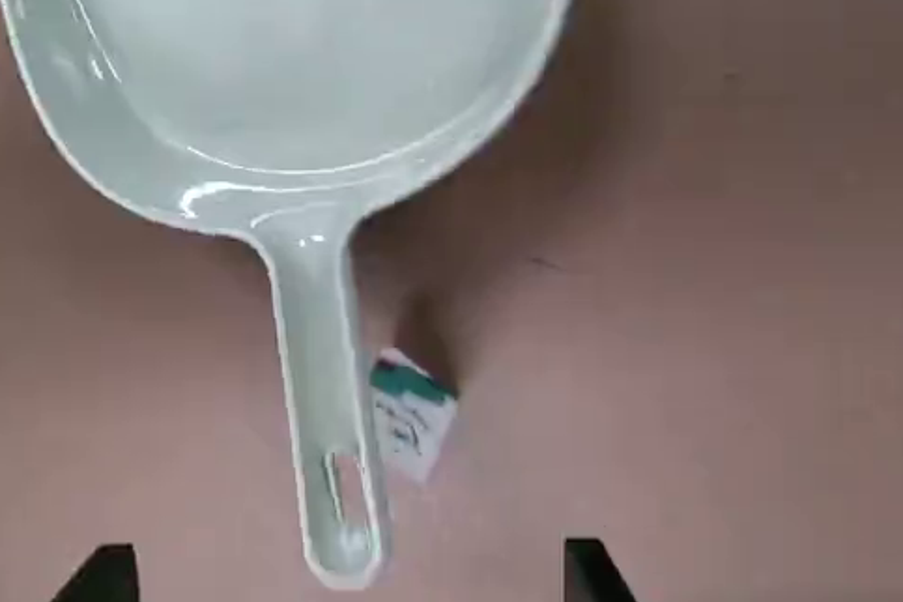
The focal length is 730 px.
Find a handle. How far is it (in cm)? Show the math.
Position in the image: (329, 410)
Edges: (298, 216), (356, 587)
Size in the image = sqrt((356 - 298)^2 + (587 - 216)^2) = 376 px
True size: about 13.7 cm
Depth = focal length * true size / size in the image = 730 * 13.7 / 376 = 26.6 cm
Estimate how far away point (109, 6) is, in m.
0.313
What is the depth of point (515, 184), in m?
0.301
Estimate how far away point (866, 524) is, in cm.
30.6
